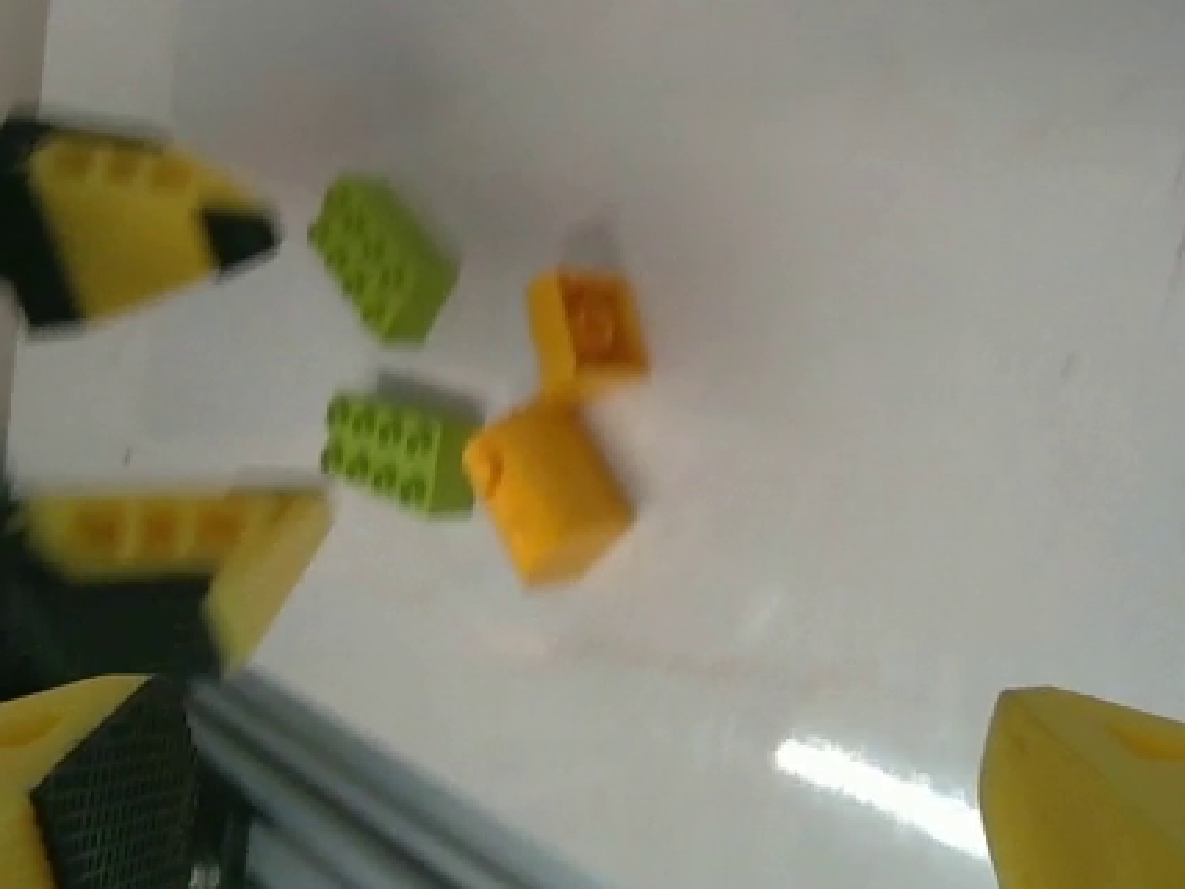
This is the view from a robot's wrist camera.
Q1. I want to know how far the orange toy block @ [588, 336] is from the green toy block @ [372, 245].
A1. 10.8 cm

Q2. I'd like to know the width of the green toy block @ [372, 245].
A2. 3.5 cm

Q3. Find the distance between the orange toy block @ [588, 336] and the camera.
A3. 30.6 cm

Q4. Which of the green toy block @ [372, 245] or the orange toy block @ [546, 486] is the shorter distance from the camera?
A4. the orange toy block

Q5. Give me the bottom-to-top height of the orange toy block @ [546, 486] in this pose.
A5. 3.3 cm

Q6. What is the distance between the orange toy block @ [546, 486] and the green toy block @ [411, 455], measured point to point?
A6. 6.5 cm

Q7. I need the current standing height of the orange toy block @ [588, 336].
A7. 3.0 cm

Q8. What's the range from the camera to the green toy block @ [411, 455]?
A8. 35.7 cm

